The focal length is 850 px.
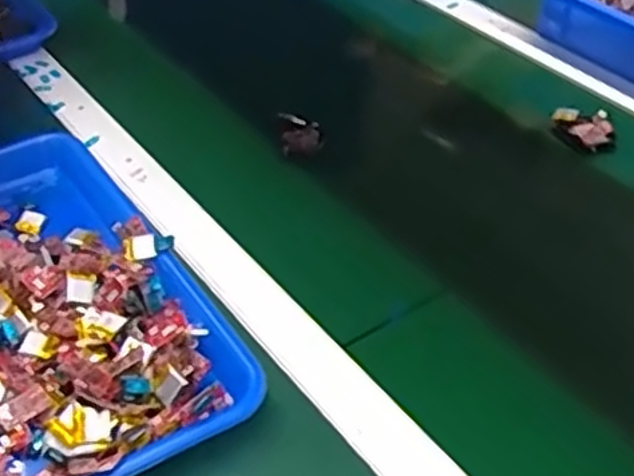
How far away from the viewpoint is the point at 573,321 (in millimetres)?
1377

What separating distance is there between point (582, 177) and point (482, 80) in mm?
274

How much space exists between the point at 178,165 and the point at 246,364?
510 millimetres

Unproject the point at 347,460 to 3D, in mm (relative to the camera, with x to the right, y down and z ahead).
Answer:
(16, 125, 486)

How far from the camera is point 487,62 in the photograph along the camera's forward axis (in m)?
1.175

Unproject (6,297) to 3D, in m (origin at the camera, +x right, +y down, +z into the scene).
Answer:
(-0.199, 0.038, 0.533)

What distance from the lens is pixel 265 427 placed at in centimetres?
49.5

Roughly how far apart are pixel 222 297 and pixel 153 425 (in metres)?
0.115

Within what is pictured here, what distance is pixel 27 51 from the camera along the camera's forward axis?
0.804 m

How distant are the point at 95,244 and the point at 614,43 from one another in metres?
0.524

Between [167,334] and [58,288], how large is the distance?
0.267ft

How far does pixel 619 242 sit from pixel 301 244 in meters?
0.555

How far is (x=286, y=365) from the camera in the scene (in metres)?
0.570

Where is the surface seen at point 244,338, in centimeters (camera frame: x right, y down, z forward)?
(-4.7, 6.4, 53.9)

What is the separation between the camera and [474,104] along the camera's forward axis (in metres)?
1.350

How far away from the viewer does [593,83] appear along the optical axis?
0.866 meters

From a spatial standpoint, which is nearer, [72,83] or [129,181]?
[129,181]

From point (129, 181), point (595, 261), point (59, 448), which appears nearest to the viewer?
point (59, 448)

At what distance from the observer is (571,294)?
1378 millimetres

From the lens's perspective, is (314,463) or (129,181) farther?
(129,181)

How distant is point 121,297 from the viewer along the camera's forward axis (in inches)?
20.64

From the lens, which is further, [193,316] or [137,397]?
[193,316]

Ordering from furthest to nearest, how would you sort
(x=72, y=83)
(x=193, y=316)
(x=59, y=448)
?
(x=72, y=83)
(x=193, y=316)
(x=59, y=448)
